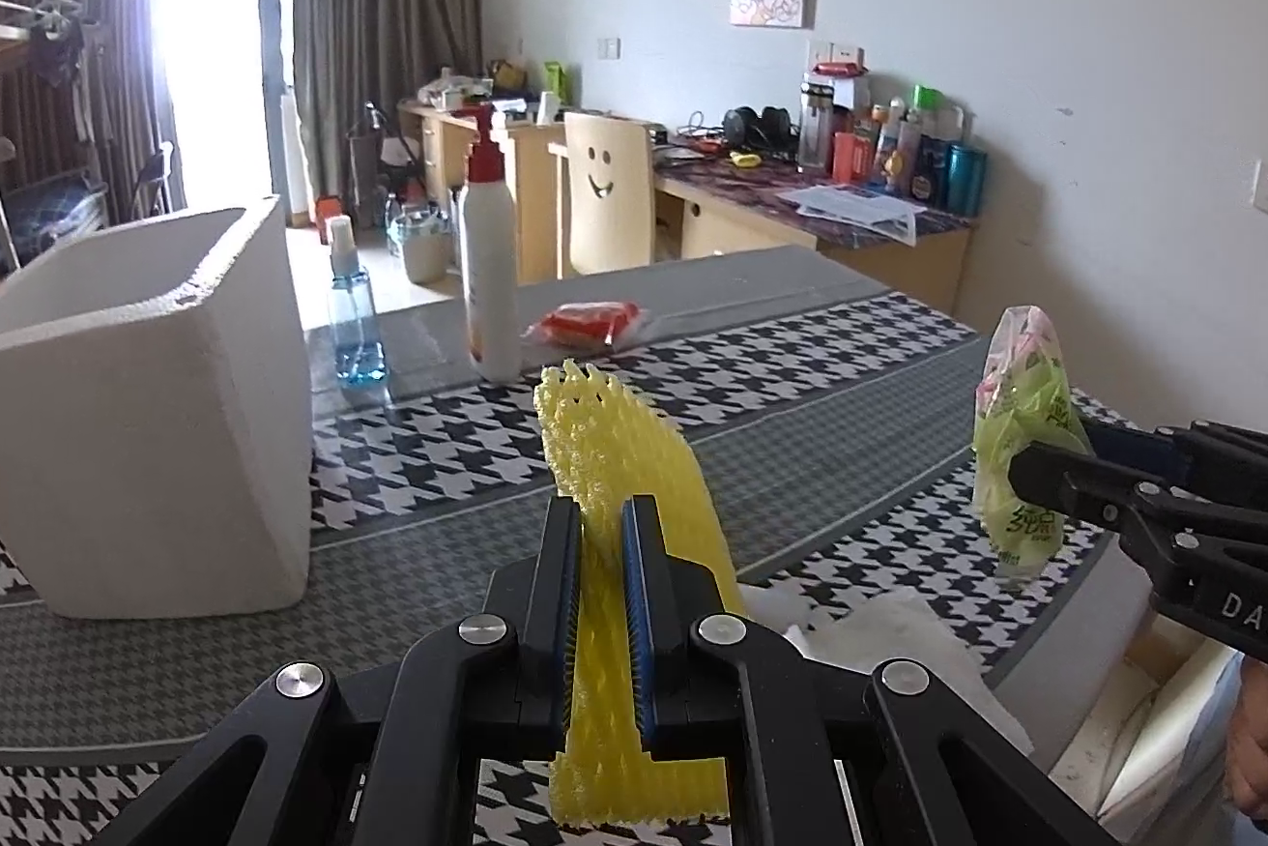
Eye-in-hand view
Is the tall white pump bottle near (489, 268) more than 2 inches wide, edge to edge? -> nope
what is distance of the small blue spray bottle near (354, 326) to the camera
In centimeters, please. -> I'd say 40.6 centimeters.
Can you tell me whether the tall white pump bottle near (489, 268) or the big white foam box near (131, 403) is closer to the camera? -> Should be the big white foam box.
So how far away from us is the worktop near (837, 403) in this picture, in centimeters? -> 41.9 centimeters from the camera.
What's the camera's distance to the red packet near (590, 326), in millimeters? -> Somewhere near 477 millimeters.
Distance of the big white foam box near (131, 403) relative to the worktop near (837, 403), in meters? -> My estimate is 0.430 meters.
